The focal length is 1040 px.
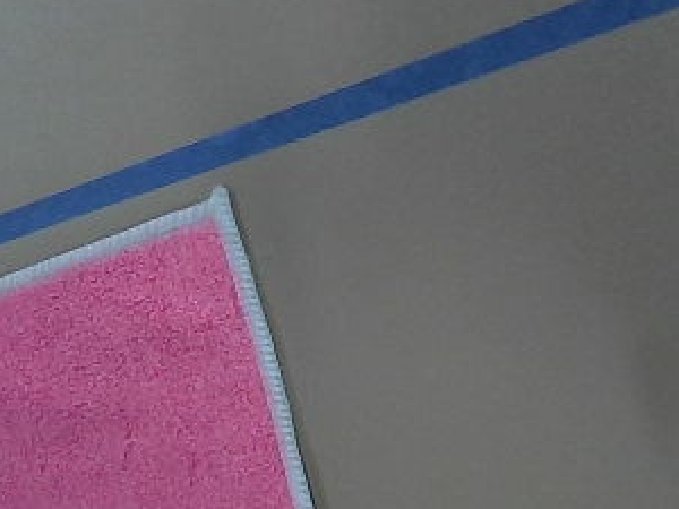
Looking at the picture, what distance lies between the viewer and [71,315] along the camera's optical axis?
0.359 m

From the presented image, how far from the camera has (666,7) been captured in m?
0.261

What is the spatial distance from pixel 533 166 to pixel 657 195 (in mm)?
34

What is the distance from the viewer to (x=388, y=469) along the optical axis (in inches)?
12.03

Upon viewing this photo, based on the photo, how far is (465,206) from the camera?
0.951 feet

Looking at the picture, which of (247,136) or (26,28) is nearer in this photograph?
(247,136)

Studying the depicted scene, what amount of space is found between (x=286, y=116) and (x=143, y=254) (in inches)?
2.71

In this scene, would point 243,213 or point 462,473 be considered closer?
point 462,473

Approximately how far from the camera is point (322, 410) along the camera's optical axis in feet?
1.037

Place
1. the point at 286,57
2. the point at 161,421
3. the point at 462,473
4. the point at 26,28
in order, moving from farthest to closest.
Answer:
the point at 26,28
the point at 161,421
the point at 286,57
the point at 462,473

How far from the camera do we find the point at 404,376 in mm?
302

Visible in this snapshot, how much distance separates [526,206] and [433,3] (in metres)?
0.062

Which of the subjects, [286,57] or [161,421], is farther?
[161,421]

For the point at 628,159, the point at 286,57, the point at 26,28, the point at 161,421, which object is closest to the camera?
the point at 628,159

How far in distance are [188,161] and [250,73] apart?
3.5 centimetres

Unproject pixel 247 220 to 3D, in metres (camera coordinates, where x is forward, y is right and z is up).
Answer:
(0.325, -0.028, 0.010)

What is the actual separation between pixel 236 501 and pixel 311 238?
0.288ft

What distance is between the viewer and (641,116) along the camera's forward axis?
26.5 cm

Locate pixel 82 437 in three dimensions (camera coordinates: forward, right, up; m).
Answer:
(0.358, -0.088, -0.063)

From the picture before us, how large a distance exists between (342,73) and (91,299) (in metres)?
0.118

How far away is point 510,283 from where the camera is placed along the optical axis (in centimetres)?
28.5

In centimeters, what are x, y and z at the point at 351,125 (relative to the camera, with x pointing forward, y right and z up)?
(30.6, 0.4, 3.7)

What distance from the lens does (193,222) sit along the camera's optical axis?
0.333 m
